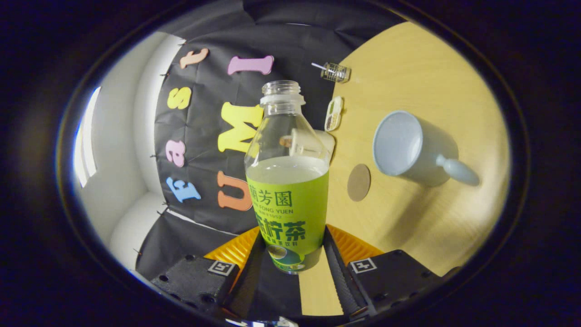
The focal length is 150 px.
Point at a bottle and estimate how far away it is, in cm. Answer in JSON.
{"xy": [287, 157], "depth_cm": 8.8}
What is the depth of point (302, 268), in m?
0.110
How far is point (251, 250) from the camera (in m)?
0.088
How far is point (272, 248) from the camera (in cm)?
10.7
